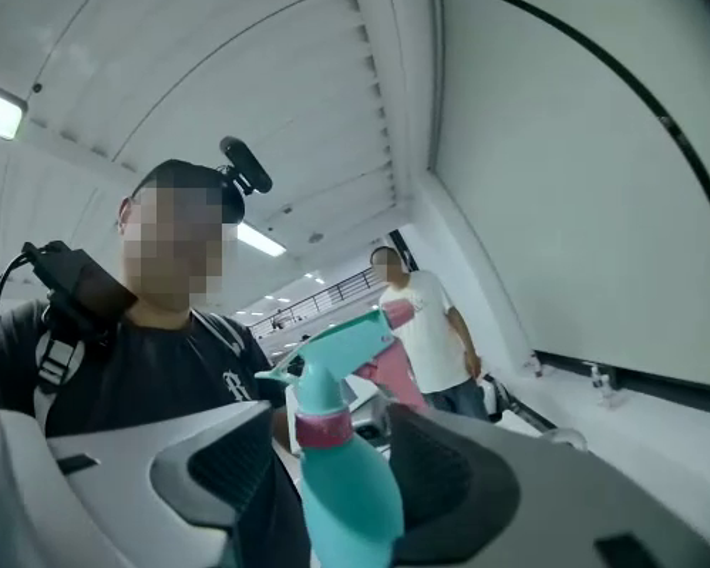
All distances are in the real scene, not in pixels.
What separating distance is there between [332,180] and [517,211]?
181.8cm

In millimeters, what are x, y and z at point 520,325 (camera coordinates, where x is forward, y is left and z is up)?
(1839, -1615, -371)

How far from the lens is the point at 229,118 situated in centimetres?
119.0

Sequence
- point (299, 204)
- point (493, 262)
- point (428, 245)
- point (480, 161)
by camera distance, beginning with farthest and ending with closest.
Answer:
point (428, 245)
point (299, 204)
point (493, 262)
point (480, 161)

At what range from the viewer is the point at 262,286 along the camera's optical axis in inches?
146.15

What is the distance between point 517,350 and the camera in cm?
180.8

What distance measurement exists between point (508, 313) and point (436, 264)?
150.8 centimetres

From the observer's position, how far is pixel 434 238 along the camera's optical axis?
2.762 metres

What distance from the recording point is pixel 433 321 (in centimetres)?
139.5

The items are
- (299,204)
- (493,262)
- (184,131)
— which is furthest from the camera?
(299,204)

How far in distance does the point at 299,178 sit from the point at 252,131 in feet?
2.417

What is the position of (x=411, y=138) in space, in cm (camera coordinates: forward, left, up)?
(178.7, -54.9, 133.1)

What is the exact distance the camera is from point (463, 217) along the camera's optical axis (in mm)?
2126

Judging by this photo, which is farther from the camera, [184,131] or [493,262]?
[493,262]

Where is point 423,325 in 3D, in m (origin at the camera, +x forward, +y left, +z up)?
(1.404, -0.459, -0.270)

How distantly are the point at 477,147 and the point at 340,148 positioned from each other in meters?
1.232

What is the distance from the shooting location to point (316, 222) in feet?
9.638

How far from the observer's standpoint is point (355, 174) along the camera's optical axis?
7.762 ft

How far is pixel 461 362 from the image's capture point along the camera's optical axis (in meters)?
1.347

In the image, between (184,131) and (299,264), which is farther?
(299,264)

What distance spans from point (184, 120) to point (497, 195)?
228.6 centimetres

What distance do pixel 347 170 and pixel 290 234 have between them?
3.905 ft

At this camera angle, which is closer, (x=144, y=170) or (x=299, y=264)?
(x=144, y=170)
